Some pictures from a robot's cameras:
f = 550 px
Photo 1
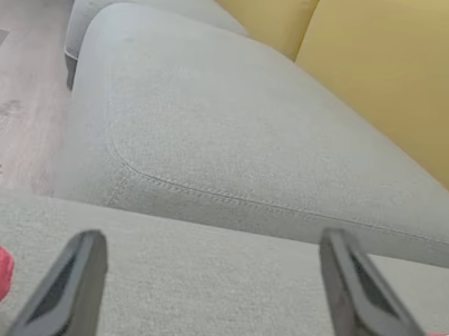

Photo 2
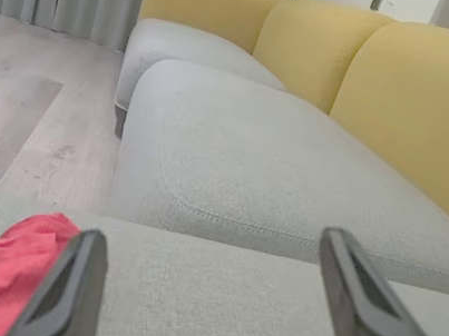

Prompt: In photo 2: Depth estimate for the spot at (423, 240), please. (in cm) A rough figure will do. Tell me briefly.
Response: About 75 cm.

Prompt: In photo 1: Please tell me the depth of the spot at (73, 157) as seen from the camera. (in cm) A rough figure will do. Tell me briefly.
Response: About 66 cm from the camera.

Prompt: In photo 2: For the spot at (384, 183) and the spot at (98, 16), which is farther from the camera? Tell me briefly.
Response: The spot at (98, 16).

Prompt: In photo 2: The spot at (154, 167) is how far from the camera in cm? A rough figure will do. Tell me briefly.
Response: Looks like 75 cm.

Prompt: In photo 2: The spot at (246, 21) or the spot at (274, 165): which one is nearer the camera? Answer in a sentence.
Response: The spot at (274, 165) sits closer.

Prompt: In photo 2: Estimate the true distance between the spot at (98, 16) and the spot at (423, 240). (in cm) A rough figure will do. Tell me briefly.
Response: Roughly 319 cm.

